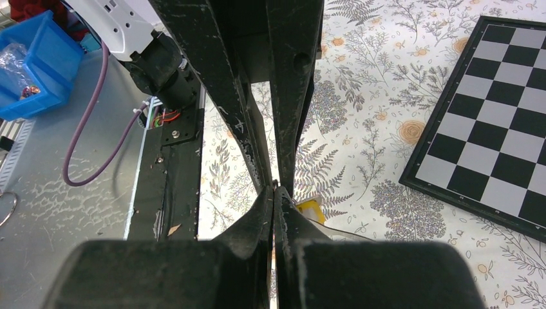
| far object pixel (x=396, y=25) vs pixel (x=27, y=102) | pixel (x=27, y=102) |
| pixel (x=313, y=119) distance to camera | 0.453 metres |
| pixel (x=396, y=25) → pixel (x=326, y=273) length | 0.573 metres |
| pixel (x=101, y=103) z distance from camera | 0.634 metres |
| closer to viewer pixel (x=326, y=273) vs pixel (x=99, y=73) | pixel (x=326, y=273) |
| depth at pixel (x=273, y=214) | 0.105 metres |
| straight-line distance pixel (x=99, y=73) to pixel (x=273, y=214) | 0.777 metres |
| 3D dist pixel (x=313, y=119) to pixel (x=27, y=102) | 0.656 metres |
